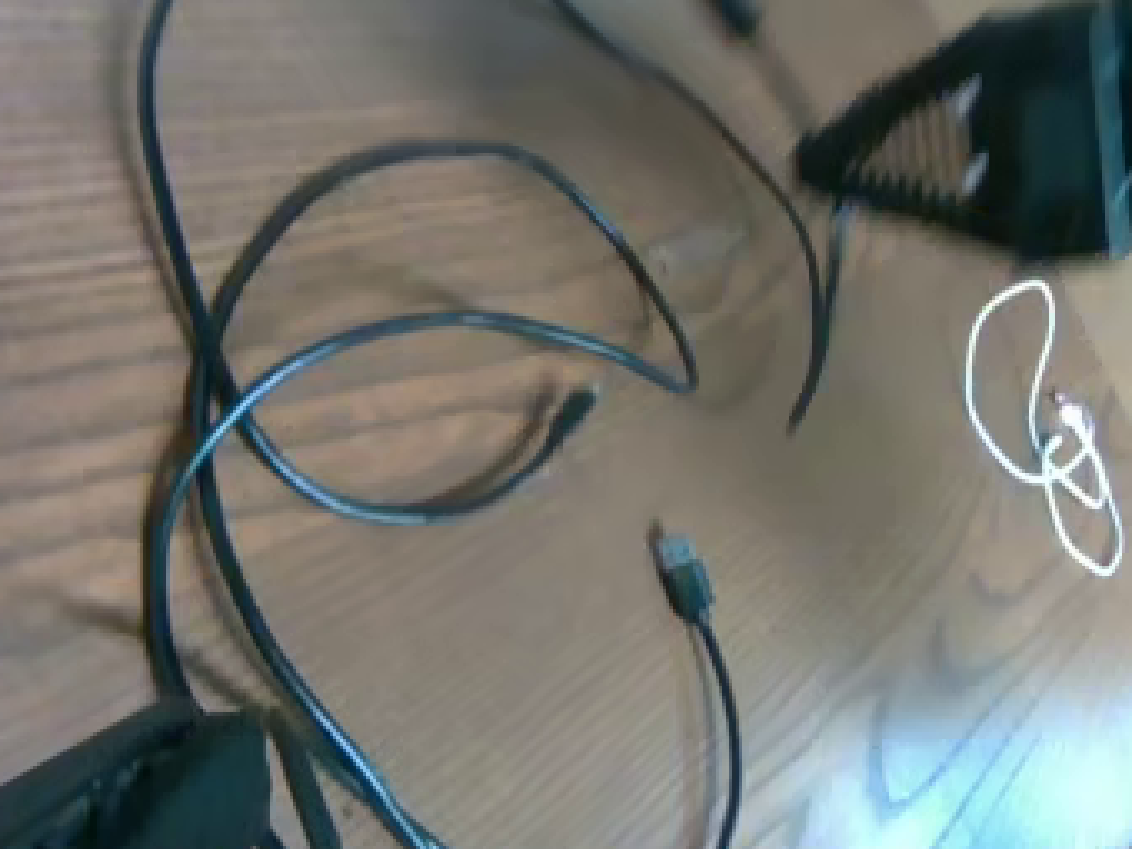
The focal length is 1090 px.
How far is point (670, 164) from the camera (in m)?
0.526
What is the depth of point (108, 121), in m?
0.305
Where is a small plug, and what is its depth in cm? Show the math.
Position in the image: (680, 567)
Edges: (668, 533), (701, 621)
Size in the image = sqrt((701 - 668)^2 + (621 - 533)^2) = 94 px
Actual size ≈ 3.5 cm
Distance = focal length * actual size / size in the image = 1090 * 3.5 / 94 = 40.6 cm
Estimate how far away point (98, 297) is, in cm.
28.5
